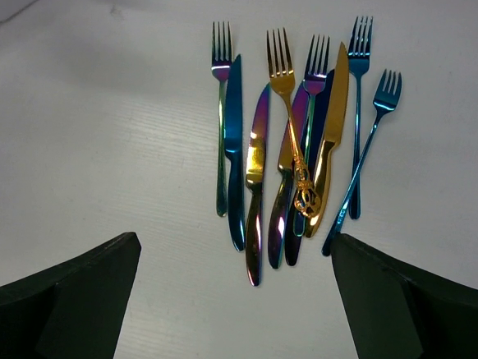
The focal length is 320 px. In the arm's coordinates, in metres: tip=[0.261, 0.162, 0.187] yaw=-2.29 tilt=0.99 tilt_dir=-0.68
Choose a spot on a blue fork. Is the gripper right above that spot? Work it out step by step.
Blue fork: pixel (359, 54)
Going straight down, the gripper lands at: (248, 239)
Error right in the picture ≈ 0.122 m
Error up in the picture ≈ 0.196 m
Picture right, in the arm's axes = (cos(yaw), sin(yaw)) = (cos(-2.29), sin(-2.29)) = (-0.659, -0.752)
Picture up, in the arm's axes = (-sin(yaw), cos(yaw)) = (0.752, -0.659)
Move = error right × picture right + error up × picture up = 0.122 × (-0.659, -0.752) + 0.196 × (0.752, -0.659) = (0.067, -0.221) m
New position = tip + move = (0.261, 0.162) + (0.067, -0.221) = (0.328, -0.059) m
Length of the move = √(0.067² + (-0.221)²) = 0.231 m
Lined up (within 0.02 m)? 0.231 ≥ 0.02, so no
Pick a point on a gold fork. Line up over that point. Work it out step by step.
Gold fork: pixel (307, 202)
Going straight down, the gripper lands at: (248, 239)
Error right in the picture ≈ 0.060 m
Error up in the picture ≈ 0.035 m
Picture right, in the arm's axes = (cos(yaw), sin(yaw)) = (cos(-2.29), sin(-2.29)) = (-0.659, -0.752)
Picture up, in the arm's axes = (-sin(yaw), cos(yaw)) = (0.752, -0.659)
Move = error right × picture right + error up × picture up = 0.060 × (-0.659, -0.752) + 0.035 × (0.752, -0.659) = (-0.013, -0.068) m
New position = tip + move = (0.261, 0.162) + (-0.013, -0.068) = (0.248, 0.094) m
Length of the move = √((-0.013)² + (-0.068)²) = 0.069 m
Lined up to begin with (within 0.02 m)? 0.069 ≥ 0.02, so no
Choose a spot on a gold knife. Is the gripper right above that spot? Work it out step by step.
Gold knife: pixel (335, 118)
Going straight down, the gripper lands at: (248, 239)
Error right in the picture ≈ 0.093 m
Error up in the picture ≈ 0.124 m
Picture right, in the arm's axes = (cos(yaw), sin(yaw)) = (cos(-2.29), sin(-2.29)) = (-0.659, -0.752)
Picture up, in the arm's axes = (-sin(yaw), cos(yaw)) = (0.752, -0.659)
Move = error right × picture right + error up × picture up = 0.093 × (-0.659, -0.752) + 0.124 × (0.752, -0.659) = (0.032, -0.152) m
New position = tip + move = (0.261, 0.162) + (0.032, -0.152) = (0.293, 0.010) m
Length of the move = √(0.032² + (-0.152)²) = 0.155 m
Lined up (within 0.02 m)? 0.155 ≥ 0.02, so no
